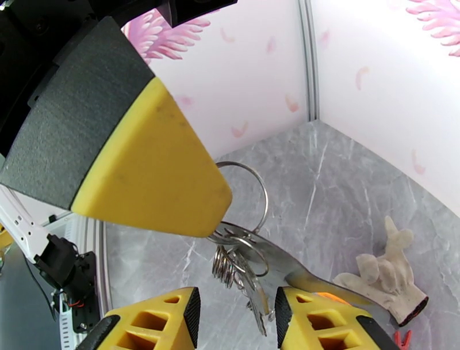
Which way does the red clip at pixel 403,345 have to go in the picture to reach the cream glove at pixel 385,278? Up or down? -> Up.
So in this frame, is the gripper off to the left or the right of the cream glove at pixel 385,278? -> Left.
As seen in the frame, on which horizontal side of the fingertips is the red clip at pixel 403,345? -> Right.
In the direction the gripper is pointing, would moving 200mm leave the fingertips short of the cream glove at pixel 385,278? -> No.
